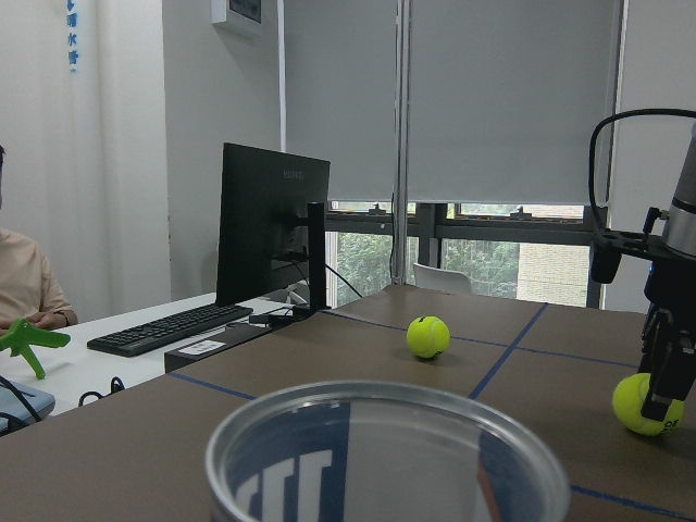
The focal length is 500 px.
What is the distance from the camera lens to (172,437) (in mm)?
537

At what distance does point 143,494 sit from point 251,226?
0.663m

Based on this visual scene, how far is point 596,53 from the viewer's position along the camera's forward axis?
2180mm

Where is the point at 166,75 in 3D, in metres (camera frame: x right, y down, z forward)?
(-0.788, -0.817, 2.196)

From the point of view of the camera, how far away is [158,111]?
7.258 ft

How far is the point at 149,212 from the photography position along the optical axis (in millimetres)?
2304

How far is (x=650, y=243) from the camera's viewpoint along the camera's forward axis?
0.480 m

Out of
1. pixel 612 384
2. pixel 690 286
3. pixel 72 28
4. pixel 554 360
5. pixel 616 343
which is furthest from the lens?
pixel 72 28

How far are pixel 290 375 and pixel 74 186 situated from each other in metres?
2.123

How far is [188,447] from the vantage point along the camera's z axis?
518 mm

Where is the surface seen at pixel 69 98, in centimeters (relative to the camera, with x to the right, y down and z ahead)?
(-129.7, -76.6, 234.0)

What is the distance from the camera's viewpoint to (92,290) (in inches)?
94.38

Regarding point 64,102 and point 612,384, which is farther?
point 64,102

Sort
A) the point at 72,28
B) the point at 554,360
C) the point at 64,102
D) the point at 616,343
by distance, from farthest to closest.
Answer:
1. the point at 64,102
2. the point at 72,28
3. the point at 616,343
4. the point at 554,360

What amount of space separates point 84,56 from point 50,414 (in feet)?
6.382

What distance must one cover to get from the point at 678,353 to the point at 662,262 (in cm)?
8.4

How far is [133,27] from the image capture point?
2206 mm

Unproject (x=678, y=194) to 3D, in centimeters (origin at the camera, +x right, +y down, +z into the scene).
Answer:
(30.1, -6.3, 45.9)

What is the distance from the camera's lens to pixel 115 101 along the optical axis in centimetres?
230.0

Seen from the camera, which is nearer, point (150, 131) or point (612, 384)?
point (612, 384)

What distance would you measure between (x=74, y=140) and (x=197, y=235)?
68.8 cm

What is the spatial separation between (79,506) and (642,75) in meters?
2.368

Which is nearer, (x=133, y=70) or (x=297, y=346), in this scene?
(x=297, y=346)
